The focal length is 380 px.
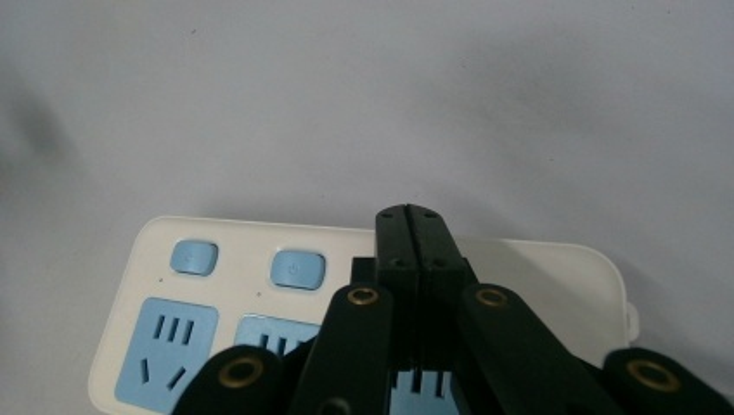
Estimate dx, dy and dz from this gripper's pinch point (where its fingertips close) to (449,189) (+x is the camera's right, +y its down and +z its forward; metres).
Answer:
(0.024, -0.014, 0.035)

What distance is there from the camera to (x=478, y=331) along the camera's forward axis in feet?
0.200

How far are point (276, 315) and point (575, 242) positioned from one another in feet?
0.337

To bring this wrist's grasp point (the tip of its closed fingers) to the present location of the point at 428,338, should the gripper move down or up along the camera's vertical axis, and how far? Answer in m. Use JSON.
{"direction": "down", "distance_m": 0.020}

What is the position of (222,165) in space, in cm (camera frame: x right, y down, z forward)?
(-7.1, -2.1, 18.7)

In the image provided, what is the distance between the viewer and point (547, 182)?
0.450 ft

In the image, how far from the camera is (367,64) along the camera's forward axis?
181mm

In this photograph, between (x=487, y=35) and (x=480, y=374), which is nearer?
(x=480, y=374)

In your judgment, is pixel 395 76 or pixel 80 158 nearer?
pixel 395 76

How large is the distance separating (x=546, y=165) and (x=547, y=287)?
0.058m

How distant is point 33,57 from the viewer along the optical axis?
10.82 inches

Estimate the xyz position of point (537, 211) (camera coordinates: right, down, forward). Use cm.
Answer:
(6.1, 0.2, 13.5)

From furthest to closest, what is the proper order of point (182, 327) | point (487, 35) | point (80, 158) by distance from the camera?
point (80, 158) → point (487, 35) → point (182, 327)

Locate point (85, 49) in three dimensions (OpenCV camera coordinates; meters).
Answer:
(-0.195, -0.110, 0.259)

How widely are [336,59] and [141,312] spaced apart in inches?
5.52

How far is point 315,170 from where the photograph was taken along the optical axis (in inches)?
6.64

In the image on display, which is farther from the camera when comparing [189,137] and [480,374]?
[189,137]

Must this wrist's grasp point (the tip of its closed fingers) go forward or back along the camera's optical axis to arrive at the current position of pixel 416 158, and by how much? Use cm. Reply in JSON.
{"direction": "forward", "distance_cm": 4.4}

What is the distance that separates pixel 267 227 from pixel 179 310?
4.2 centimetres

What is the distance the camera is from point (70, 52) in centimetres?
26.3

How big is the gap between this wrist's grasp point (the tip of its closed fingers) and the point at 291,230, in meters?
0.038

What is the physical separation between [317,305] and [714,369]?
0.116 meters

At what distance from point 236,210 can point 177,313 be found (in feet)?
0.188

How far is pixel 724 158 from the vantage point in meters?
0.123

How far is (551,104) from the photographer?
0.147 metres

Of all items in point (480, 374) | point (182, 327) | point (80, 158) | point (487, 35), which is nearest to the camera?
point (480, 374)

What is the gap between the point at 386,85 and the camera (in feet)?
0.568
